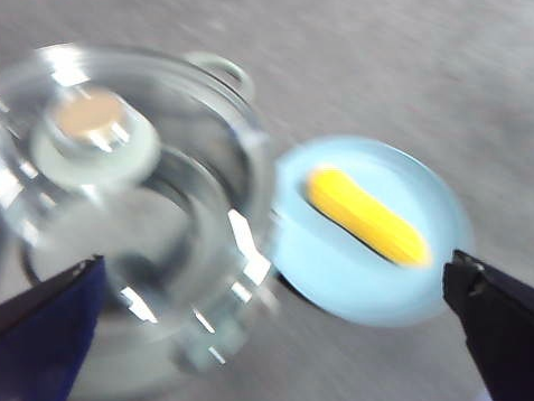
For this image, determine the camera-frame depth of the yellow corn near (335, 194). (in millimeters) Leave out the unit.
482
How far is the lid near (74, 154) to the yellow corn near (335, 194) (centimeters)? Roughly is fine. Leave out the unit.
25
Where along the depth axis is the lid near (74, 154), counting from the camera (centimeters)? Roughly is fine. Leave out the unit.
30
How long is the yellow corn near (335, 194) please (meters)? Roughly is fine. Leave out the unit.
0.14
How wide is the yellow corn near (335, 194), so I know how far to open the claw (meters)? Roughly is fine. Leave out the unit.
0.04
